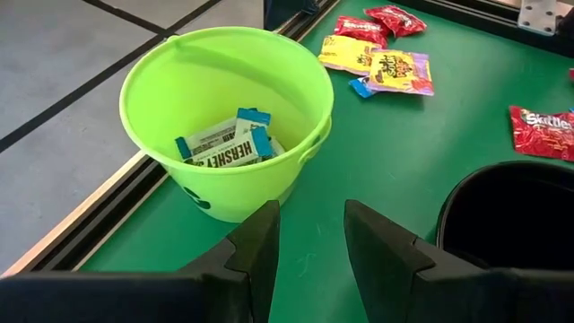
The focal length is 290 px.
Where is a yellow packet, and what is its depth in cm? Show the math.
Location: (345, 54)
Endpoints: (322, 48), (371, 60)
Span in pixels = √((371 − 322)² + (60 − 48)²) = 50 px
Real span ≈ 6.9 cm
Distance = focal length × real span / span in pixels = 290 × 6.9 / 50 = 40.0 cm
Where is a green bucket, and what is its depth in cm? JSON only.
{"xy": [224, 68], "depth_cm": 25.6}
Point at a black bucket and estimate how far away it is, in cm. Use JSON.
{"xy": [505, 220], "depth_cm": 20.9}
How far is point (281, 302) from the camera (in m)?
0.23
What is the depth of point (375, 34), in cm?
43.1
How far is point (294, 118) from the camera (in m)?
0.26
